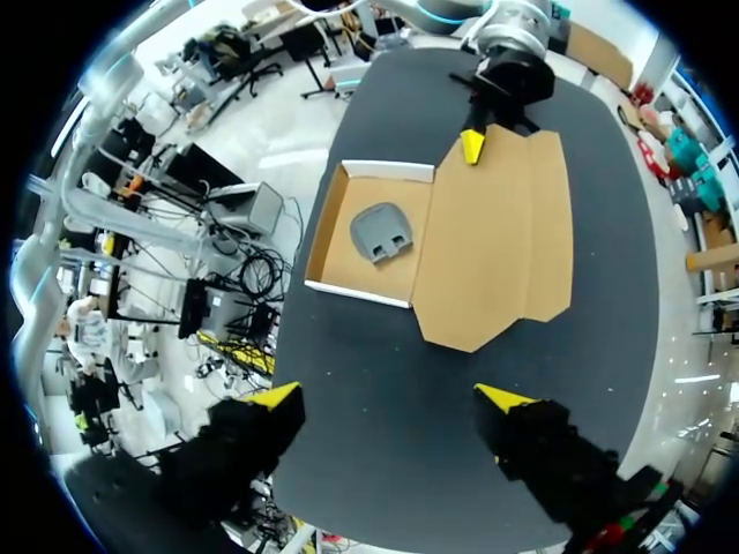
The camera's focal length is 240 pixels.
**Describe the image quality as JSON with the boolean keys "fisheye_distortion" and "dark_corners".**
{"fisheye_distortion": true, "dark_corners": true}

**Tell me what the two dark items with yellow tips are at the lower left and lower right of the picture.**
They appear to be the fingers of a gripper.

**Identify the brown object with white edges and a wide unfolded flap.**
It is an open cardboard box.

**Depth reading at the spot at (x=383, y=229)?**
32.5cm.

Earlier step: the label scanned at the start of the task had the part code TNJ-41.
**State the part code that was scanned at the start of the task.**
The part code scanned at the start was TNJ-41.

